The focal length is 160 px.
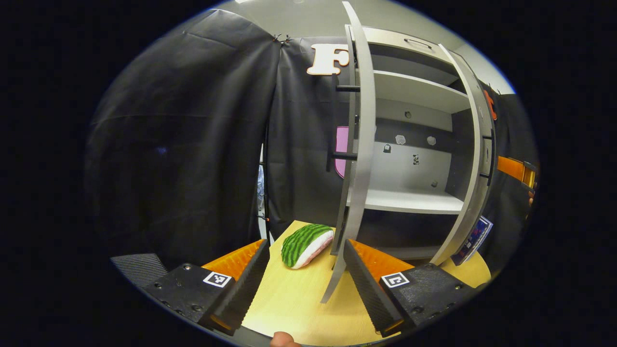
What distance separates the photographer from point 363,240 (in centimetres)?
46.8

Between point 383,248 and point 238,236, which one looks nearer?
point 383,248

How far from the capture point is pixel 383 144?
583mm

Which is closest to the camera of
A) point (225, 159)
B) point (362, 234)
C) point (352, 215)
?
point (352, 215)

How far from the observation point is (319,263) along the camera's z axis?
48.7 cm

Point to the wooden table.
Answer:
(299, 299)

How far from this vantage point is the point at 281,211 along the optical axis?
0.843 m

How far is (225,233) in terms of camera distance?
61.9cm

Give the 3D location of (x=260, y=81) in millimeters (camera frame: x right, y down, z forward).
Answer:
(-236, -532, 604)

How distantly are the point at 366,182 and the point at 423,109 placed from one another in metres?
0.667

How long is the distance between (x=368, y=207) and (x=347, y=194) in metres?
0.071

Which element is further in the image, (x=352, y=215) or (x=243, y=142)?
(x=243, y=142)

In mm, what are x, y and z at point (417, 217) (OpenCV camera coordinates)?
(489, 208, 539)

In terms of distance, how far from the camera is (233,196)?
64.7 centimetres

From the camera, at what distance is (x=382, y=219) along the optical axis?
59.1 centimetres

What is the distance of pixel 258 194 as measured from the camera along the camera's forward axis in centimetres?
82.4

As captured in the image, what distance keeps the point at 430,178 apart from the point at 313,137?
0.614 m

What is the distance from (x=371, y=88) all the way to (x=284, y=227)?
0.897 meters
